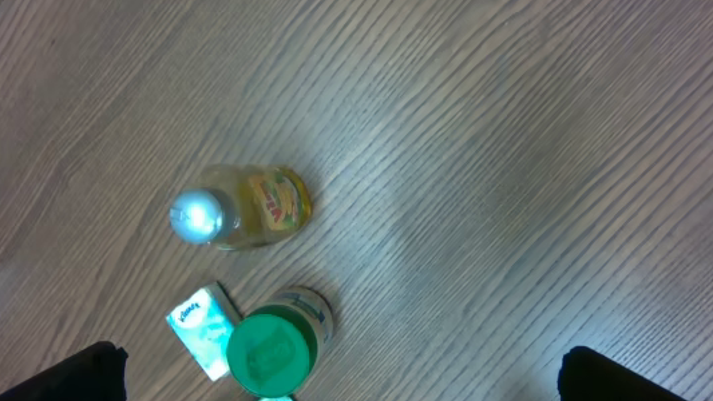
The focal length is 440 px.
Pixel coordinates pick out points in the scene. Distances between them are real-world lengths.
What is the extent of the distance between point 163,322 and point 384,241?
0.774ft

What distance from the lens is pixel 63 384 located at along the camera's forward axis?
74 mm

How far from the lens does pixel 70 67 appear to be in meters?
0.428

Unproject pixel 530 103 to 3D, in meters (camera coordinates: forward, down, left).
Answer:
(0.363, -0.081, -0.145)

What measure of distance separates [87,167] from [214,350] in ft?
0.734

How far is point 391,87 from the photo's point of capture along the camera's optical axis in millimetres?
380

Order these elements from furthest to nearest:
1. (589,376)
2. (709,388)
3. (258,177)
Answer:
(709,388) > (258,177) > (589,376)

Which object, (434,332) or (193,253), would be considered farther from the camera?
(193,253)

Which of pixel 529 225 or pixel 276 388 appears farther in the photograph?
pixel 529 225

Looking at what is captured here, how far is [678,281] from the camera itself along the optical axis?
35.1cm

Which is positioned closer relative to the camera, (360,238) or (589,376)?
(589,376)

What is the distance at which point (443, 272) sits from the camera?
38.1 cm

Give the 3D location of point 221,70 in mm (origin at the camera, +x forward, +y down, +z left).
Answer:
(403, -121, 125)

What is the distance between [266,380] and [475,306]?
185 mm

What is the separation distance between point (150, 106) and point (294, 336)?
0.866ft

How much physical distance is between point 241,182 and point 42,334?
0.345 m

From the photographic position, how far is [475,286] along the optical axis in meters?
0.377

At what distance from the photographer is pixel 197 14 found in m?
0.404

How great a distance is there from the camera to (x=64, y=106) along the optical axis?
0.431 metres

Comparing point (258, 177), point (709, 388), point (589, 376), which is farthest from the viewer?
point (709, 388)

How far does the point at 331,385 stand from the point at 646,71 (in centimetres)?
38.1

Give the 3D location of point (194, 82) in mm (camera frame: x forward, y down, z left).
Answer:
(408, -111, 152)

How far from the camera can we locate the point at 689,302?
0.351 metres
